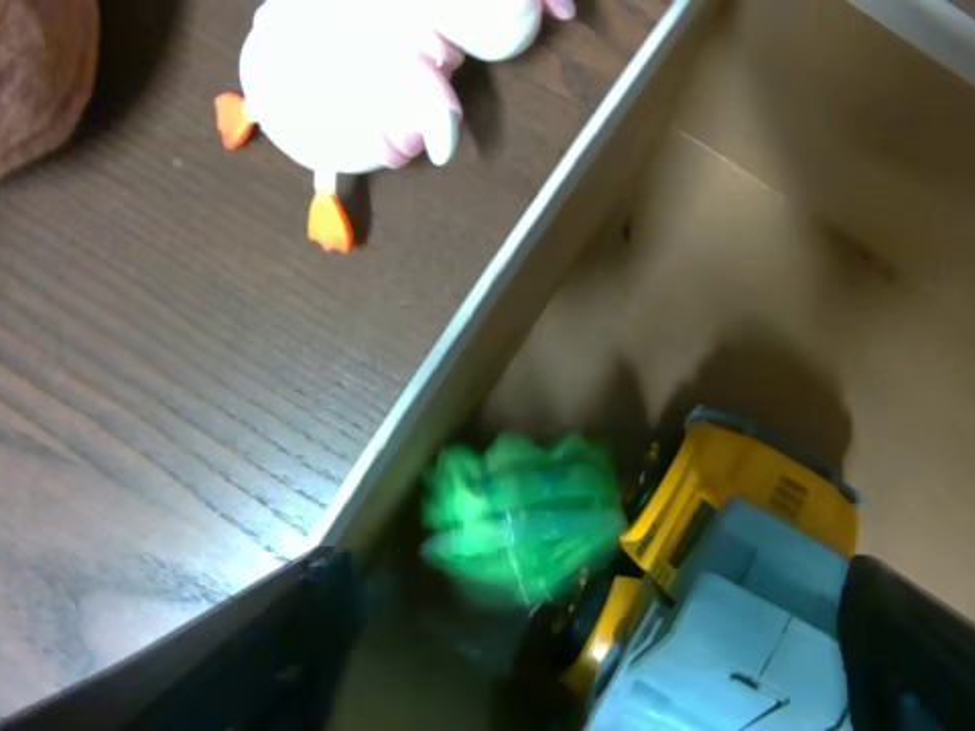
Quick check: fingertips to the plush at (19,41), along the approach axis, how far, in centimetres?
Approximately 11.3 cm.
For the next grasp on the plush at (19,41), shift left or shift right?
Left.
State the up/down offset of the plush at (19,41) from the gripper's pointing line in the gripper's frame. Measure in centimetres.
Up by 7.6 cm.
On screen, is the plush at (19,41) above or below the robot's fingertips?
Above.
